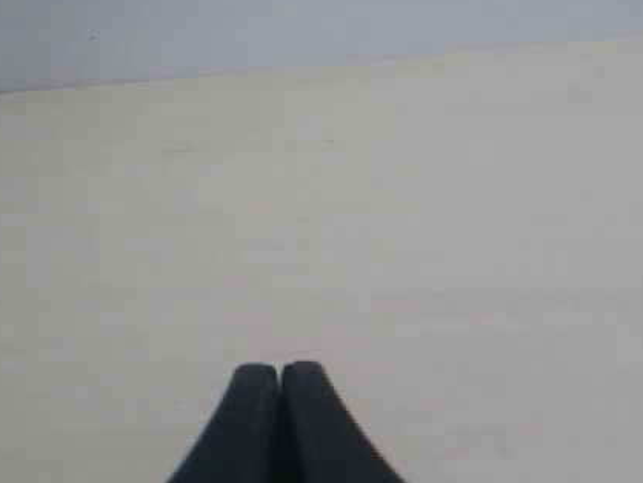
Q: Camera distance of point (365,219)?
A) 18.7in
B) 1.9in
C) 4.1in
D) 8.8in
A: A) 18.7in
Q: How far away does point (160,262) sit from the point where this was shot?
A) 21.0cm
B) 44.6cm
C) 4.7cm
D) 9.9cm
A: B) 44.6cm
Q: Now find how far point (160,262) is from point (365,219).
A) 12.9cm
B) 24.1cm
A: A) 12.9cm
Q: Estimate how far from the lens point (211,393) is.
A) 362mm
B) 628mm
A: A) 362mm
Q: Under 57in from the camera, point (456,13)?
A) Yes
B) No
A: A) Yes
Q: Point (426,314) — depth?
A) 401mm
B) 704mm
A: A) 401mm
